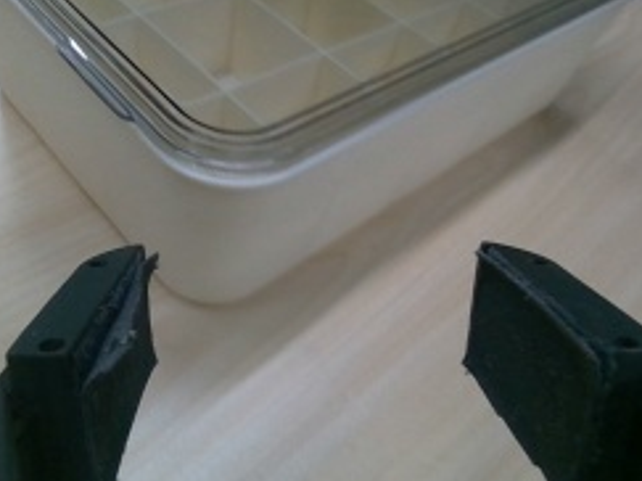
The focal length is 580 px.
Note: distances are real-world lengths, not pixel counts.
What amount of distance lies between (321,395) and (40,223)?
133mm

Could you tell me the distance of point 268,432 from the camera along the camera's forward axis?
198mm

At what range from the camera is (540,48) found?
0.260 meters

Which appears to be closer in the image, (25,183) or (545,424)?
(545,424)

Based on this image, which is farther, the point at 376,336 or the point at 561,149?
the point at 561,149

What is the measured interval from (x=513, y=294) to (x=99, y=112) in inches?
5.70

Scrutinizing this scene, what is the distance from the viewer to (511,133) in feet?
1.135

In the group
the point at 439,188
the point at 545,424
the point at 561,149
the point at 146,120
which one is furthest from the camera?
the point at 561,149

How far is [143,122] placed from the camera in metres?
0.161

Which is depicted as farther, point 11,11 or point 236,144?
point 11,11

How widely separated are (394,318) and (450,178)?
0.099 metres

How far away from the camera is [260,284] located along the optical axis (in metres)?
0.226

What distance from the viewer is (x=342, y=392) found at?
215mm

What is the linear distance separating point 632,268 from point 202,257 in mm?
218

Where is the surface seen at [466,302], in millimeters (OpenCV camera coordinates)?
(62, 27, 257)

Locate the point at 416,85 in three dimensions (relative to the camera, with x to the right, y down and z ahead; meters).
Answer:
(0.032, -0.054, 0.205)

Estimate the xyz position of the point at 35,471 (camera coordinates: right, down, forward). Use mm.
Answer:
(-36, 29, 68)

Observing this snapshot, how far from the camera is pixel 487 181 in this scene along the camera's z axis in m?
0.312

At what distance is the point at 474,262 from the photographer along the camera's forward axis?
27.3 centimetres

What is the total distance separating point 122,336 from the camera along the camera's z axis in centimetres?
8.3

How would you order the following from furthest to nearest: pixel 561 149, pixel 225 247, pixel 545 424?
1. pixel 561 149
2. pixel 225 247
3. pixel 545 424

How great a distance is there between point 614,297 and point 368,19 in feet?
0.599

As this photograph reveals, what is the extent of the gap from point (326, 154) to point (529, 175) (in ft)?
0.605
